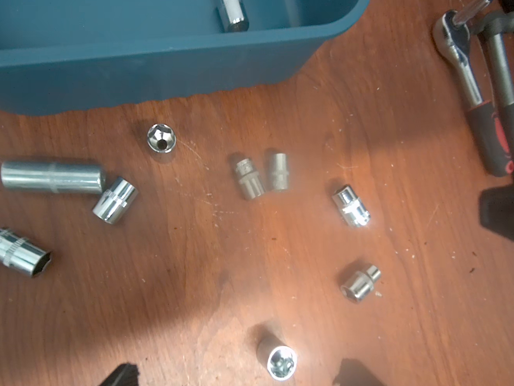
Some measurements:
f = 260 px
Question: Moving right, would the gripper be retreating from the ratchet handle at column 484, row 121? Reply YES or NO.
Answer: NO

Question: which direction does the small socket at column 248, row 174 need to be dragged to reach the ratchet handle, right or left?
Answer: Right

